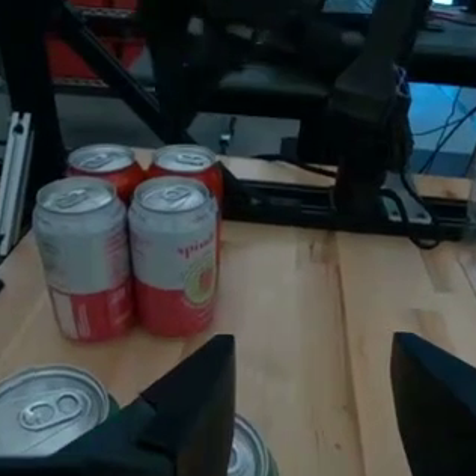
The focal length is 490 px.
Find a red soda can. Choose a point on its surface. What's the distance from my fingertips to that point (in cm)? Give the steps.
Where the fingertips would meet: at (303, 353), depth: about 10.9 cm
Red soda can: at (172, 214), depth: about 34.9 cm
Ahead = object depth - fingertip depth = 34.9 - 10.9 = 24.0 cm
Right of the fingertips: about -7.0 cm
Down from the fingertips: about -5.8 cm
Straight-line distance = sqrt(ahead^2 + right^2 + down^2) = sqrt(24.0^2 + (-7.0)^2 + (-5.8)^2) = 25.7 cm
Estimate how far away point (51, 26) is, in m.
0.482
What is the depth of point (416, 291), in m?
0.491
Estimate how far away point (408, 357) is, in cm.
9.1
